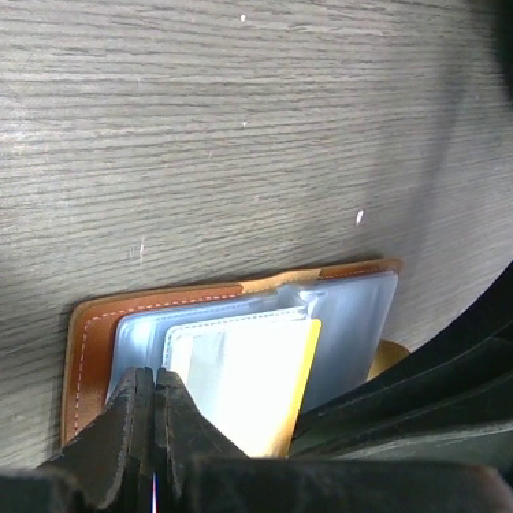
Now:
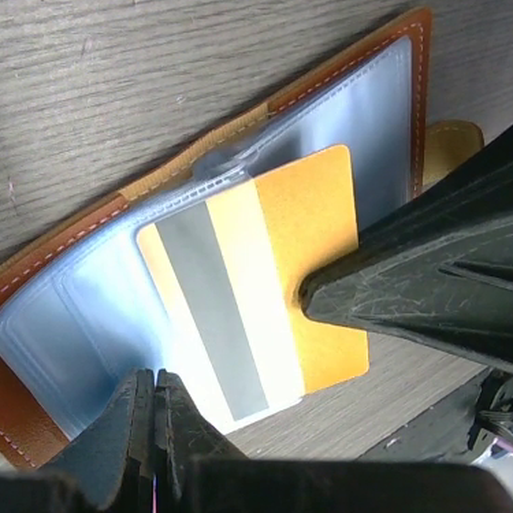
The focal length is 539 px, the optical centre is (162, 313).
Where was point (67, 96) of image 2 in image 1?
[191, 186]
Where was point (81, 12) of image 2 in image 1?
[211, 130]
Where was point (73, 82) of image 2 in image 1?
[196, 176]
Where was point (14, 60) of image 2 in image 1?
[166, 156]
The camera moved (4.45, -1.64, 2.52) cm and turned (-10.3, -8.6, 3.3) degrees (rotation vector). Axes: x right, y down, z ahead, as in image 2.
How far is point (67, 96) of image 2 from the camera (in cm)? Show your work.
Same point in image 1: (191, 186)
Lens distortion: small
Without the rotation = (191, 186) rotated by (10.3, 8.6, -3.3) degrees = (267, 70)
Disparity in x = 267 - 67 = 200 px
Pixels from centre = 267 - 162 = 105 px
Depth = (focal length * move right - pixels from centre * move ahead) / disparity = (539 * 4.45 - 105 * 2.52) / 200 = (2398.55 - 264.6) / 200 = 2133.95 / 200 = 10.7 cm
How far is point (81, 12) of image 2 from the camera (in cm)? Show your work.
Same point in image 1: (211, 130)
Lens distortion: small
Without the rotation = (211, 130) rotated by (10.3, 8.6, -3.3) degrees = (287, 2)
Disparity in x = 287 - 81 = 206 px
Pixels from centre = 287 - 162 = 125 px
Depth = (focal length * move right - pixels from centre * move ahead) / disparity = (539 * 4.45 - 125 * 2.52) / 206 = (2398.55 - 315) / 206 = 2083.55 / 206 = 10.1 cm
